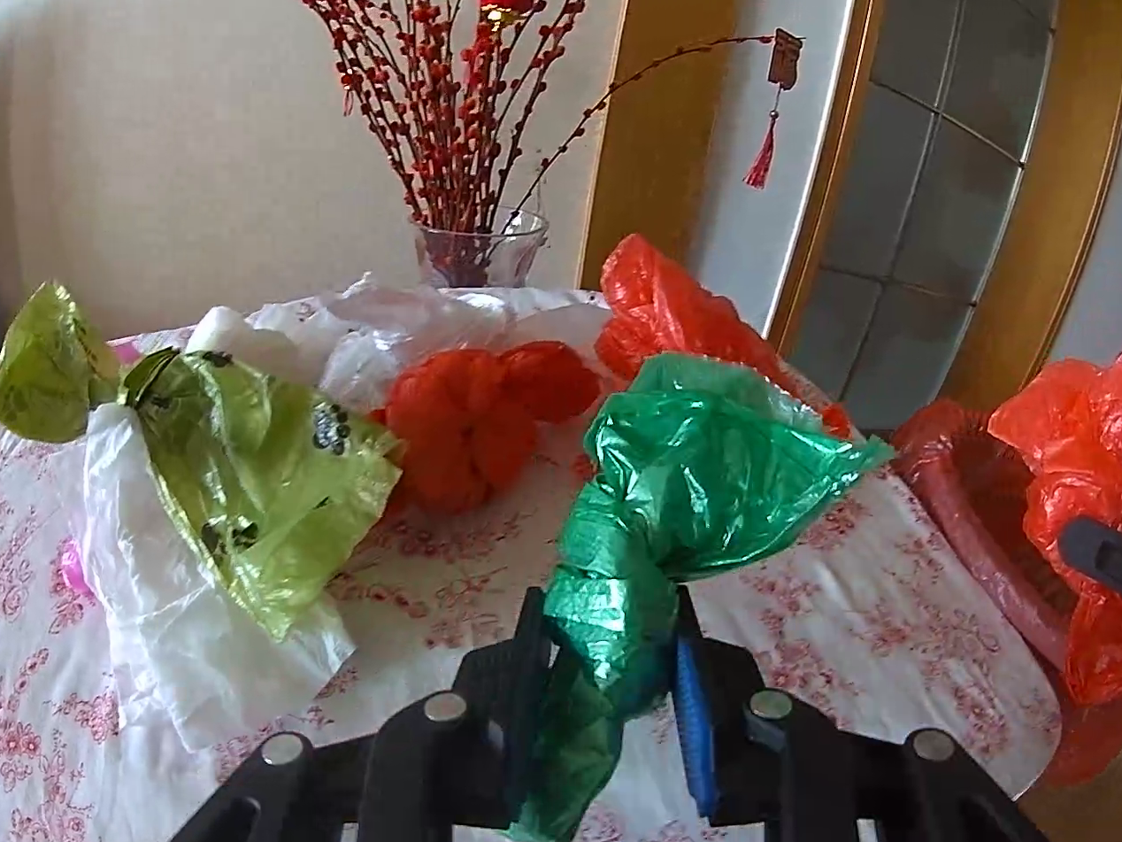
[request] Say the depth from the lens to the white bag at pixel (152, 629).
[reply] 4.9 in
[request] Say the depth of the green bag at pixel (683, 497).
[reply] 4.6 in
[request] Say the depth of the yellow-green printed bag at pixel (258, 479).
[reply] 6.1 in
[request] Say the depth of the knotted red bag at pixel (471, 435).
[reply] 8.0 in
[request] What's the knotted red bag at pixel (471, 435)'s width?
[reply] 2.4 in
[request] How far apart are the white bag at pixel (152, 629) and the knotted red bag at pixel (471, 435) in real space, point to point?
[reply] 5.5 in
